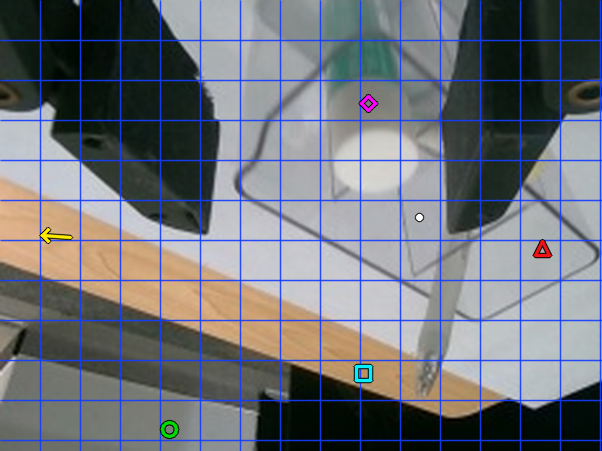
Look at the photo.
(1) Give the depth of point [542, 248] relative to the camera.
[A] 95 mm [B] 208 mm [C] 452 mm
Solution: B
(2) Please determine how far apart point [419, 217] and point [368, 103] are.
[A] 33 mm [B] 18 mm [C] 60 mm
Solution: C
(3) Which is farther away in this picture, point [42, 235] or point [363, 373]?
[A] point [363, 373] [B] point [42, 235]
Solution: A
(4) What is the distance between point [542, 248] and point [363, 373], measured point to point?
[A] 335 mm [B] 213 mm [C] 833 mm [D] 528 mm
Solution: A
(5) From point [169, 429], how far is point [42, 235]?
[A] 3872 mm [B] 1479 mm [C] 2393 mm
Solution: B
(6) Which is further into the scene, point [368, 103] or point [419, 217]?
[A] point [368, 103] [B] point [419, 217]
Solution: B
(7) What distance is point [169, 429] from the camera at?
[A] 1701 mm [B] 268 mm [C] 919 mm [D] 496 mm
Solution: A
